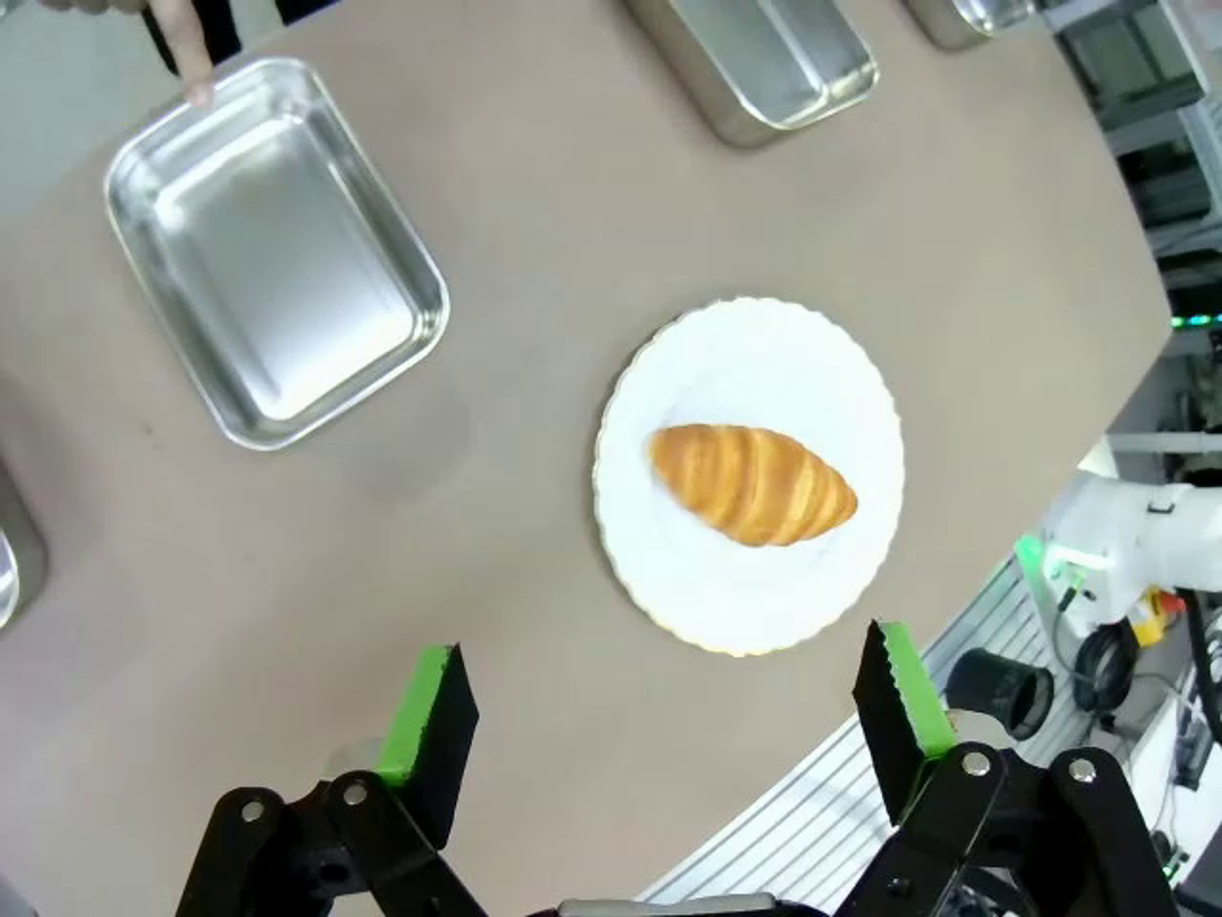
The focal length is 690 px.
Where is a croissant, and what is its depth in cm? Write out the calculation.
Pixel: (755, 482)
Endpoints: (716, 531), (780, 434)
Apparent size = sqrt((780 - 716)**2 + (531 - 434)**2) = 116 px
True size ~ 6.8 cm
Distance from the camera = focal length * true size / apparent size = 690 * 6.8 / 116 = 40.4 cm
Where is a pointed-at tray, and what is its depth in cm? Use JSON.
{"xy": [277, 268], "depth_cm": 33.3}
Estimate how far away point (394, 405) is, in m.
0.367
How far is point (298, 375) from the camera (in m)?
0.341
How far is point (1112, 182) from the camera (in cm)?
56.2
